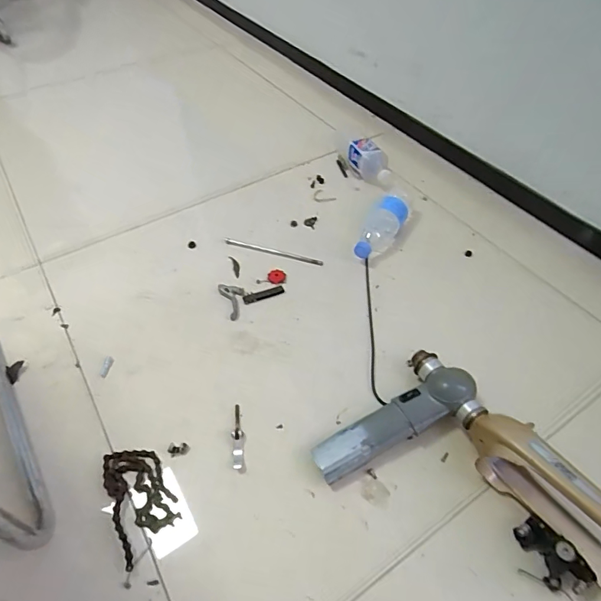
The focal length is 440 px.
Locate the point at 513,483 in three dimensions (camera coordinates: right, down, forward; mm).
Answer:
(286, 246, 580)

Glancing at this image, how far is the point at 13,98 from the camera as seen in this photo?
1908mm

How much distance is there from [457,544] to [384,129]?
101.0 cm

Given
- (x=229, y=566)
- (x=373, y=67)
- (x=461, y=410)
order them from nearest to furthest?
(x=229, y=566), (x=461, y=410), (x=373, y=67)

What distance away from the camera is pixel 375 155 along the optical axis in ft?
3.343

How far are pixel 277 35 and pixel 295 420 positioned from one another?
138.5cm

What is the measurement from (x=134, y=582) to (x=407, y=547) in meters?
0.337

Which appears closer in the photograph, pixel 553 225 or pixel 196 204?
pixel 553 225

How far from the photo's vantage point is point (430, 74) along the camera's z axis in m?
1.124

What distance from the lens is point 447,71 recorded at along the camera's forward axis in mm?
1087

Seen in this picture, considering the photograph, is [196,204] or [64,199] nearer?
[196,204]

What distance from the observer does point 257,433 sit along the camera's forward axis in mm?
645

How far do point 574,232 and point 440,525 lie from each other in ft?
2.081

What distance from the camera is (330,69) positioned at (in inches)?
52.95

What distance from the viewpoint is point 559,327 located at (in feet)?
2.540

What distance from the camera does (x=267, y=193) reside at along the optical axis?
3.430 ft

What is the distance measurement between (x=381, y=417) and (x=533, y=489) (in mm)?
216

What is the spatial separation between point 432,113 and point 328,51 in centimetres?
39.2

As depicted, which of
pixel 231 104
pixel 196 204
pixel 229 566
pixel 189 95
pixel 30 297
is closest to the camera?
pixel 229 566

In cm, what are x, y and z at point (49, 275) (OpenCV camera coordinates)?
(-49.5, -4.8, 86.4)

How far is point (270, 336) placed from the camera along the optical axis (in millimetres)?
758

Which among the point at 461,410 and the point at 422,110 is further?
the point at 422,110

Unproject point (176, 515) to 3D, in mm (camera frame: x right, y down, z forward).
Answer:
(-163, 284, 572)
